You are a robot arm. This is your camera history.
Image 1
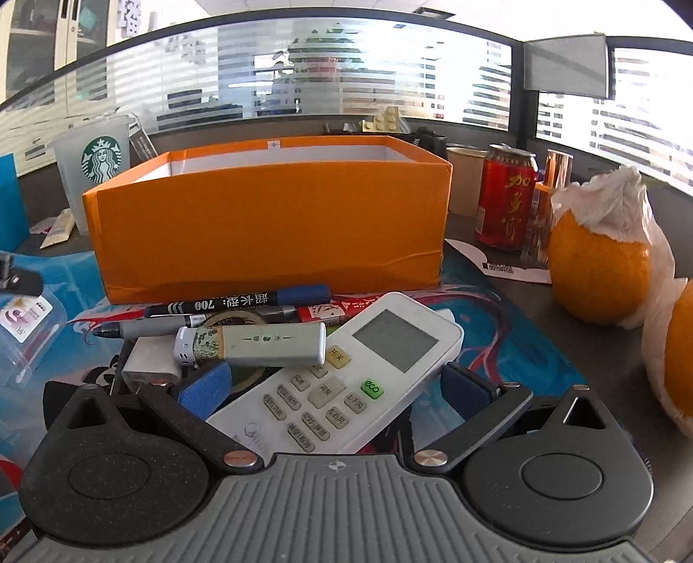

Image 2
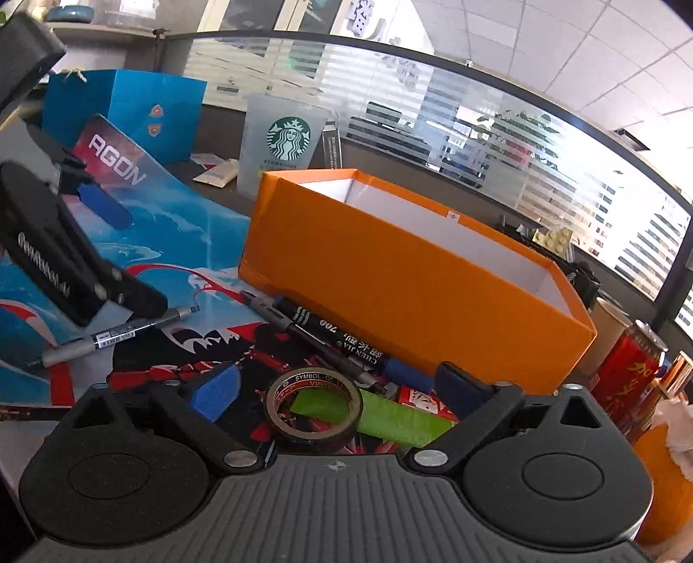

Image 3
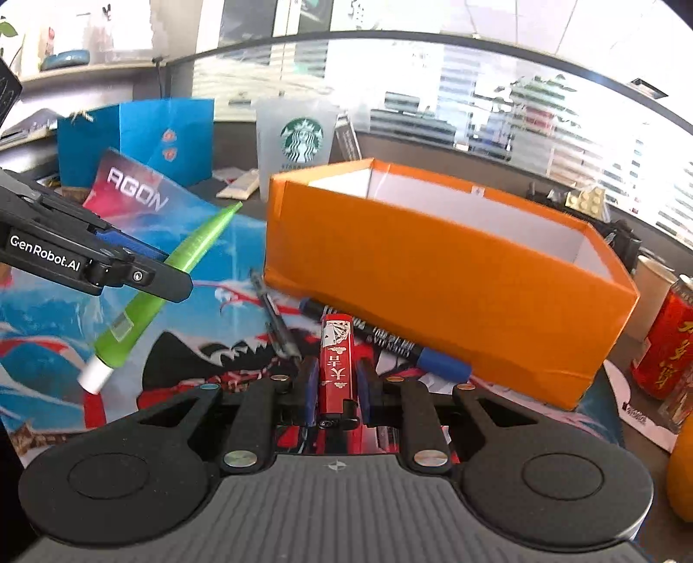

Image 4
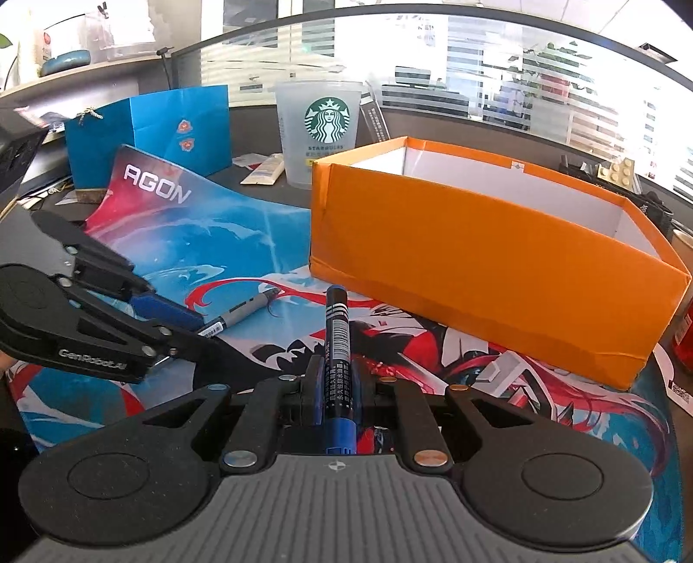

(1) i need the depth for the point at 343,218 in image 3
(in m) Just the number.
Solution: 0.220
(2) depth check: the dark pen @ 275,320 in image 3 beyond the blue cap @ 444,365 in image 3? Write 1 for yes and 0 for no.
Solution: 1
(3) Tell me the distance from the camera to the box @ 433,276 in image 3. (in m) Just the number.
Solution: 0.200
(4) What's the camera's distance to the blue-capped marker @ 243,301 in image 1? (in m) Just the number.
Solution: 0.225
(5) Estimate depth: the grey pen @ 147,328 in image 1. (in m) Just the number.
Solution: 0.174
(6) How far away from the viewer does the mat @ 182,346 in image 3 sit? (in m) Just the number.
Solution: 0.213
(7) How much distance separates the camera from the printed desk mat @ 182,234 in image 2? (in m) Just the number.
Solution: 0.333
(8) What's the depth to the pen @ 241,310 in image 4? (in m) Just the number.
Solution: 0.231
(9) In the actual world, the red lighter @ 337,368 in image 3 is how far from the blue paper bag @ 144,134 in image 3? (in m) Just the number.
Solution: 0.549
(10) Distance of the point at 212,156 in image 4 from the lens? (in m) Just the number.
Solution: 0.596
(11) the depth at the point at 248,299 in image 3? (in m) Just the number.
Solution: 0.275
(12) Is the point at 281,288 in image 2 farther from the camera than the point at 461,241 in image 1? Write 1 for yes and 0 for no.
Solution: 0
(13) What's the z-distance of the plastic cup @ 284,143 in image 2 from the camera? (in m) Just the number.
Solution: 0.460
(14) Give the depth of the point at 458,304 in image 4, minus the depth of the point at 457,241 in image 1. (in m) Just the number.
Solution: -0.138
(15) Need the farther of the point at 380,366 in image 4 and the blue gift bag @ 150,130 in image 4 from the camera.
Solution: blue gift bag @ 150,130 in image 4
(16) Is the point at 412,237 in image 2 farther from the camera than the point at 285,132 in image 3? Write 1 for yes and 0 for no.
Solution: 0
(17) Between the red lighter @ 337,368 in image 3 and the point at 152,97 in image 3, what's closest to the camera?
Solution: red lighter @ 337,368 in image 3
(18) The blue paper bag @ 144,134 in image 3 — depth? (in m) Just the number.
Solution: 0.451
